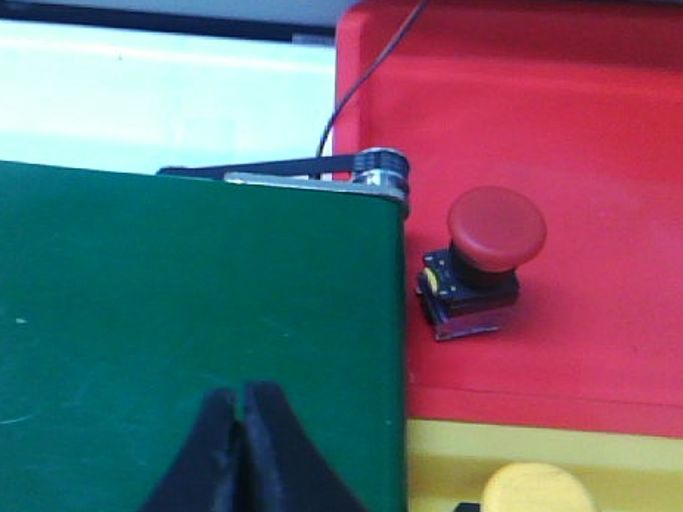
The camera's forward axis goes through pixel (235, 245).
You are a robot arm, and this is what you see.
- where is the red button relative to the camera? answer as x, y, z in mm, using x right, y down, z forward.
= 103, -8, 288
